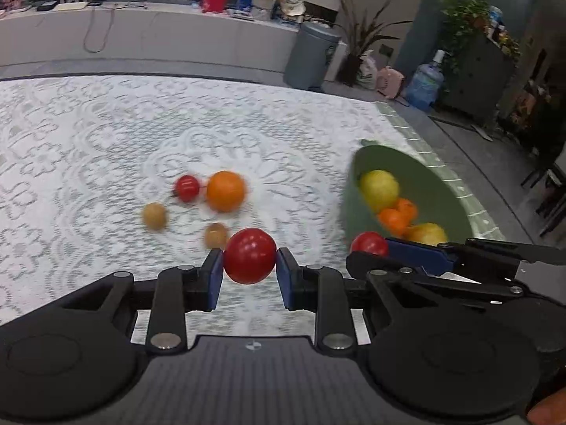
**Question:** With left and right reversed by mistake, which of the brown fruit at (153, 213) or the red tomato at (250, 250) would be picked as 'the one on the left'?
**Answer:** the red tomato

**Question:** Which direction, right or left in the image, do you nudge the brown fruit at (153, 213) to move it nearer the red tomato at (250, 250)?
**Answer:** right

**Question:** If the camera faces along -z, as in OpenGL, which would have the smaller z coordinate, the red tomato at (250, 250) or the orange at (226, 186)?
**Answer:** the orange

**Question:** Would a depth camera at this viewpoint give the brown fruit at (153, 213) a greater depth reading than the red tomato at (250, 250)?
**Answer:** yes

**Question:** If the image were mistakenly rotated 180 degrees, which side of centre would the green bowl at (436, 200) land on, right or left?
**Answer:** left

